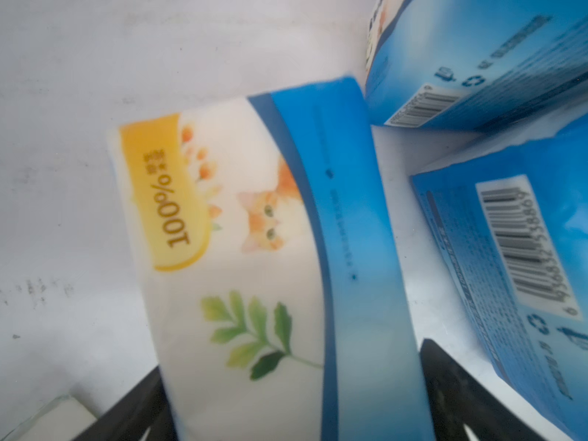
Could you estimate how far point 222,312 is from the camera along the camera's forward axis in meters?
0.062

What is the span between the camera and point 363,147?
61mm

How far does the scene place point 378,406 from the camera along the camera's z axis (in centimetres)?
6.2

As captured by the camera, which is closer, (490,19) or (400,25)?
(490,19)

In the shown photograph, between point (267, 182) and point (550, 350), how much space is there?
0.113 meters

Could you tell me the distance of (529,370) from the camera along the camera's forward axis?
0.100m

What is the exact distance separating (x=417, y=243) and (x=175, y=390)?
0.141m

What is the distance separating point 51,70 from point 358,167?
190mm

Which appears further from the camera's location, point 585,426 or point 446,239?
point 446,239

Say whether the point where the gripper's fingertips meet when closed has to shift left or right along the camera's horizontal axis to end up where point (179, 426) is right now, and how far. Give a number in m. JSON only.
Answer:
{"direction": "left", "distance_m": 0.034}

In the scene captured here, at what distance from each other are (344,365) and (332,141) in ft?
0.172

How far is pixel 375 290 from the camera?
0.062 metres

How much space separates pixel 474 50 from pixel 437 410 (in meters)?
0.104

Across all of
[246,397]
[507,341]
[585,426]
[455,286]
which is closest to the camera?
[246,397]

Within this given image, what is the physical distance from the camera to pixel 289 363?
0.062 m

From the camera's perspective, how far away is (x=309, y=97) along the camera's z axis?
0.196 ft

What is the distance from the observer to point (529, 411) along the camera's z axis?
0.506 ft

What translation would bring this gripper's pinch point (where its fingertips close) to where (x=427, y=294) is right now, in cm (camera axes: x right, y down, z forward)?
(7.9, -0.4, 5.7)

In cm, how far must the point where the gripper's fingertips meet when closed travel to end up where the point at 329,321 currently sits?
4.2

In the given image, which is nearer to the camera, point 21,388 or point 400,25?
point 400,25

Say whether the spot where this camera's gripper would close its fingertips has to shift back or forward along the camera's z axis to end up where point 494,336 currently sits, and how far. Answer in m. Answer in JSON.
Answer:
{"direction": "forward", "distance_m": 0.021}

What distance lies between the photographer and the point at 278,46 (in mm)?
147

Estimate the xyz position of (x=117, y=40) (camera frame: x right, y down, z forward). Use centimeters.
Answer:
(-10.2, -9.8, 14.8)

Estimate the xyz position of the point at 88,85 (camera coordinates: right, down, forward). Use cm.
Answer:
(-11.8, -7.3, 14.9)

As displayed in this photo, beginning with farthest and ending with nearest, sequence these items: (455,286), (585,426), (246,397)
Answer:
(455,286) > (585,426) > (246,397)

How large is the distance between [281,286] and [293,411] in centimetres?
2.9

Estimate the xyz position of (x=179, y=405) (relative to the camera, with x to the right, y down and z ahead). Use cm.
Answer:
(-2.8, 4.2, 6.3)
